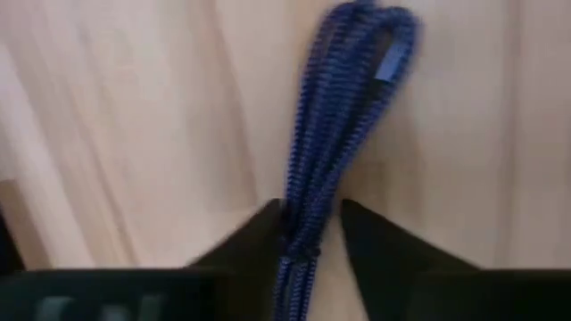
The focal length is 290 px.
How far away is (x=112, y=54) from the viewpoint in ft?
0.308

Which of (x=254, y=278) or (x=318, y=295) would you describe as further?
(x=318, y=295)

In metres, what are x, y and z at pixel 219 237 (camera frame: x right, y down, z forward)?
(-0.025, 0.027, 0.103)

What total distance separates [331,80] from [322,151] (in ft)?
0.066

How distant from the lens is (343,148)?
0.084 meters

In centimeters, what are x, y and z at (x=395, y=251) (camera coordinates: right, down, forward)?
(2.5, 2.0, 6.6)

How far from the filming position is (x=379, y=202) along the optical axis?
0.092 meters

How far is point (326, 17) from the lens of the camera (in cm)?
8.1

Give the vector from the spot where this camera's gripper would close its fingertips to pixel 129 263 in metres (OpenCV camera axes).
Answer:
(-0.072, 0.020, 0.003)

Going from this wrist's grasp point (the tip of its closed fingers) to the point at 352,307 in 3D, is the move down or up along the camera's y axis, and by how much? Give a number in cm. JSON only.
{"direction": "down", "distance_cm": 3.3}

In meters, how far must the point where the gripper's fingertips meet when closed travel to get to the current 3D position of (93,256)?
0.090

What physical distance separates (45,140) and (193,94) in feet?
0.203

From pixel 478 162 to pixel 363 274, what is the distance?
0.047 metres

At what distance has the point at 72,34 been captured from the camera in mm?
94

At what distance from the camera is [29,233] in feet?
0.388

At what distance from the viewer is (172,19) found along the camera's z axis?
8.8 cm

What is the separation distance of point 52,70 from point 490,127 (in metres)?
0.142

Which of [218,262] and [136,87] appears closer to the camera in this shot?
[218,262]

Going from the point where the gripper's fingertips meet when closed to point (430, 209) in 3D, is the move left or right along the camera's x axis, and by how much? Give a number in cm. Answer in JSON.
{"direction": "right", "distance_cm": 3.5}

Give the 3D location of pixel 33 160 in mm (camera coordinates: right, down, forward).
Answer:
(-96, -1, 108)

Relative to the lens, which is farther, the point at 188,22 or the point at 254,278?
the point at 188,22

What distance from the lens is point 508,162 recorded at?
0.083 meters

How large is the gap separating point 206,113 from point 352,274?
0.074m

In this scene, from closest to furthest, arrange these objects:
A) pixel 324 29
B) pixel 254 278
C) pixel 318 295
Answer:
1. pixel 254 278
2. pixel 324 29
3. pixel 318 295

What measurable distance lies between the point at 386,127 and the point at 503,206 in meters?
0.044

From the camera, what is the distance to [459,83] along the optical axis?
0.080m

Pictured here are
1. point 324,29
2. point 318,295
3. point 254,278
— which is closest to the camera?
point 254,278
